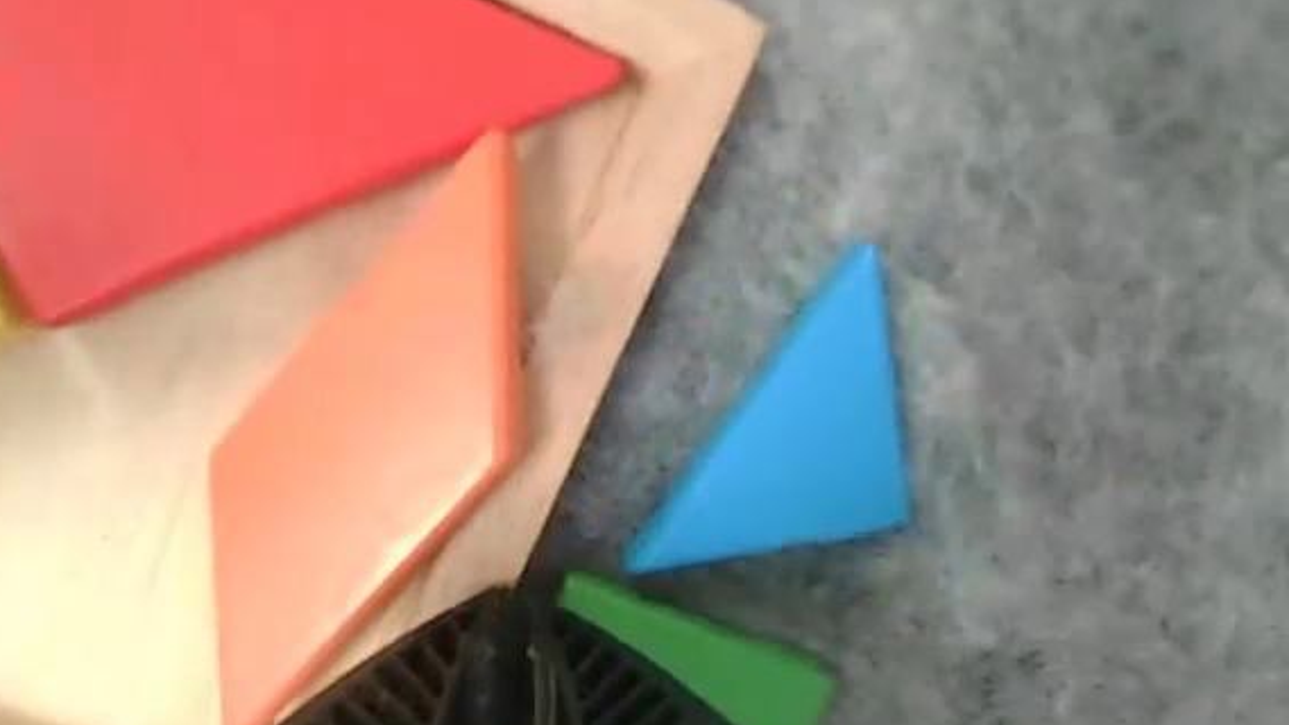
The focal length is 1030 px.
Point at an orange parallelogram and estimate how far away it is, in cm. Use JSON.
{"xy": [372, 438], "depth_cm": 12.1}
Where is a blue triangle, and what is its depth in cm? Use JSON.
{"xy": [805, 438], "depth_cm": 12.4}
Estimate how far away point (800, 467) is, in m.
0.125
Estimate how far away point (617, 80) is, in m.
0.115
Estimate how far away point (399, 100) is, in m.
0.112
